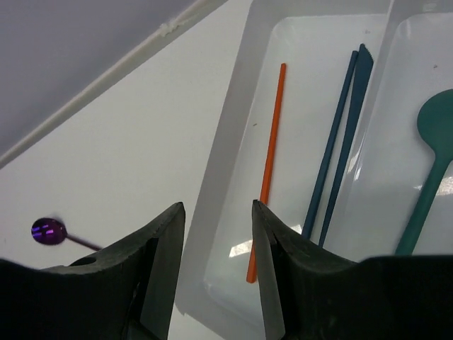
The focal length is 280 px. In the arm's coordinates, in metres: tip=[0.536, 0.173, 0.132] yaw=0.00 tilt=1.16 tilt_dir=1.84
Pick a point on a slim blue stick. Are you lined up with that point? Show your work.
Slim blue stick: at (307, 229)
Spot straight below the gripper: (283, 215)
Gap right in the image ≈ 0.019 m
Gap up in the image ≈ -0.011 m
Image right, in the arm's axes = (cos(yaw), sin(yaw)) = (cos(0.00), sin(0.00)) = (1.000, 0.000)
Image up, in the arm's axes = (-sin(yaw), cos(yaw)) = (0.000, 1.000)
Move = gap right × image right + gap up × image up = 0.019 × (1.000, 0.000) + (-0.011) × (0.000, 1.000) = (0.019, -0.011) m
Goal = tip + move = (0.536, 0.173) + (0.019, -0.011) = (0.555, 0.162) m
Length of the move = √(0.019² + (-0.011)²) = 0.022 m
Lined up (within 0.02 m)? 0.022 ≥ 0.02, so no
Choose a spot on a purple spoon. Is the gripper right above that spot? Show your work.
Purple spoon: at (49, 231)
Spot straight below the gripper: (283, 215)
Gap right in the image ≈ -0.334 m
Gap up in the image ≈ -0.010 m
Image right, in the arm's axes = (cos(yaw), sin(yaw)) = (cos(0.00), sin(0.00)) = (1.000, 0.000)
Image up, in the arm's axes = (-sin(yaw), cos(yaw)) = (0.000, 1.000)
Move = gap right × image right + gap up × image up = -0.334 × (1.000, 0.000) + (-0.010) × (0.000, 1.000) = (-0.334, -0.010) m
Goal = tip + move = (0.536, 0.173) + (-0.334, -0.010) = (0.202, 0.163) m
Length of the move = √((-0.334)² + (-0.010)²) = 0.334 m
Lined up (within 0.02 m)? 0.334 ≥ 0.02, so no
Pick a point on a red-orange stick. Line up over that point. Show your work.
Red-orange stick: at (272, 139)
Spot straight below the gripper: (283, 215)
Gap right in the image ≈ -0.004 m
Gap up in the image ≈ 0.064 m
Image right, in the arm's axes = (cos(yaw), sin(yaw)) = (cos(0.00), sin(0.00)) = (1.000, 0.000)
Image up, in the arm's axes = (-sin(yaw), cos(yaw)) = (0.000, 1.000)
Move = gap right × image right + gap up × image up = -0.004 × (1.000, 0.000) + 0.064 × (0.000, 1.000) = (-0.004, 0.064) m
Goal = tip + move = (0.536, 0.173) + (-0.004, 0.064) = (0.532, 0.237) m
Length of the move = √((-0.004)² + 0.064²) = 0.064 m
Lined up before the move (within 0.02 m)? 0.064 ≥ 0.02, so no
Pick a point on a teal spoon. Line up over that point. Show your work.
Teal spoon: at (434, 120)
Spot straight below the gripper: (283, 215)
Gap right in the image ≈ 0.108 m
Gap up in the image ≈ 0.055 m
Image right, in the arm's axes = (cos(yaw), sin(yaw)) = (cos(0.00), sin(0.00)) = (1.000, 0.000)
Image up, in the arm's axes = (-sin(yaw), cos(yaw)) = (0.000, 1.000)
Move = gap right × image right + gap up × image up = 0.108 × (1.000, 0.000) + 0.055 × (0.000, 1.000) = (0.108, 0.055) m
Goal = tip + move = (0.536, 0.173) + (0.108, 0.055) = (0.644, 0.228) m
Length of the move = √(0.108² + 0.055²) = 0.121 m
Lined up before the move (within 0.02 m)? 0.121 ≥ 0.02, so no
